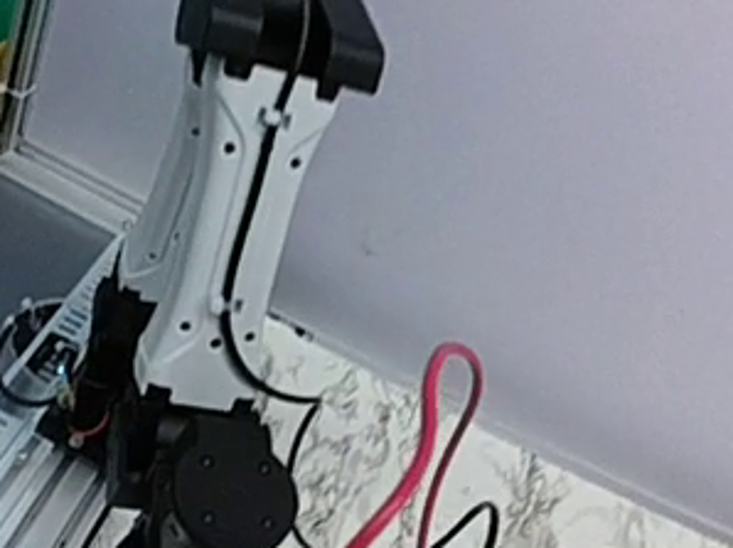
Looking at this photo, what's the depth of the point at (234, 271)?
41.6 cm.
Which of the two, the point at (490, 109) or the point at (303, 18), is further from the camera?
The point at (490, 109).
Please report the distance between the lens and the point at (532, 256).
81.5 cm.
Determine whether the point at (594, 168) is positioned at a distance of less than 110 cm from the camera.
Yes.
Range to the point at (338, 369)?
83.2 cm.
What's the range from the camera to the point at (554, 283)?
82.5 cm.
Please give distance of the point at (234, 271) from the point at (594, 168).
43.9 cm.
